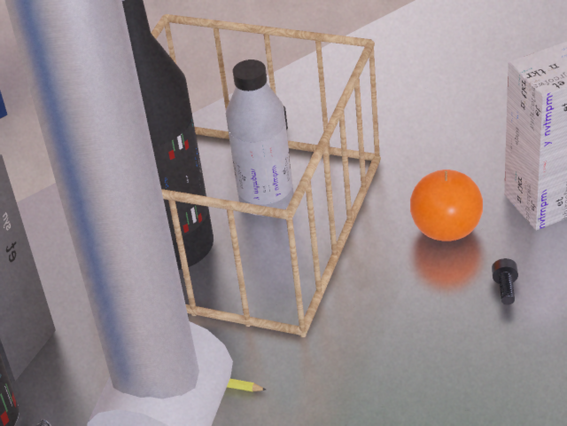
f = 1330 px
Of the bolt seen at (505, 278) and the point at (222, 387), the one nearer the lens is the point at (222, 387).
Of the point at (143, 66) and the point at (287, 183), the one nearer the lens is the point at (143, 66).
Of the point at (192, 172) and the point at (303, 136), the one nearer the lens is the point at (192, 172).
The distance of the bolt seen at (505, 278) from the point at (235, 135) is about 0.3 m.
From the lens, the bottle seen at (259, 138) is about 1.2 m away.
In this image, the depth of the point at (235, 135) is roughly 1.2 m.
